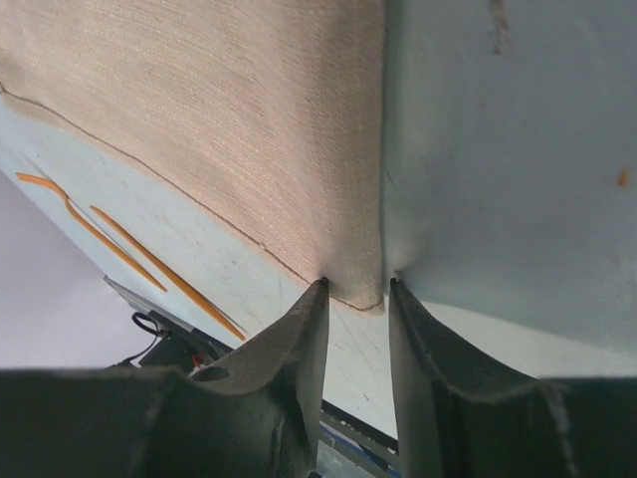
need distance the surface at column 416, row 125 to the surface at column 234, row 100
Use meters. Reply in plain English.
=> Best guess: 0.061m.
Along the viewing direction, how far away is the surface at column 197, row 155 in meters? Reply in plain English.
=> It's 0.164m away.
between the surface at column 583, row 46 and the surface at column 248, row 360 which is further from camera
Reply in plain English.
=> I'd go with the surface at column 248, row 360.
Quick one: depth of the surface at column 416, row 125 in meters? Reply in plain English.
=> Roughly 0.087m from the viewpoint.
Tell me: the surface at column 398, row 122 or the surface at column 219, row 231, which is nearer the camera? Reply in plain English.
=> The nearer one is the surface at column 398, row 122.
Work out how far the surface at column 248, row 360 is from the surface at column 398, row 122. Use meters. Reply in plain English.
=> ~0.056m
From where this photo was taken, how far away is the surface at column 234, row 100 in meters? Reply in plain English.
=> The depth is 0.125m.
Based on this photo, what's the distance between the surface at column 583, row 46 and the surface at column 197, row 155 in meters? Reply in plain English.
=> About 0.135m, straight-line.
